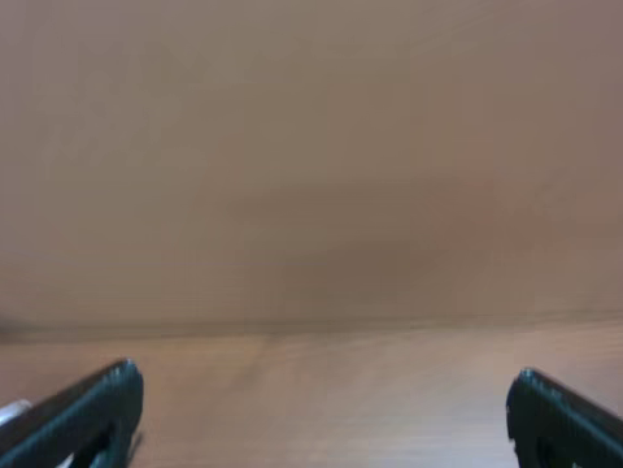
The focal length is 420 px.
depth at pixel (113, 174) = 41.1 centimeters
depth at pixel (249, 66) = 31.1 centimeters
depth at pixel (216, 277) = 53.2 centimeters
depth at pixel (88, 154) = 39.2 centimeters
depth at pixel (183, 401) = 54.4 centimeters
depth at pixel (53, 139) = 38.3 centimeters
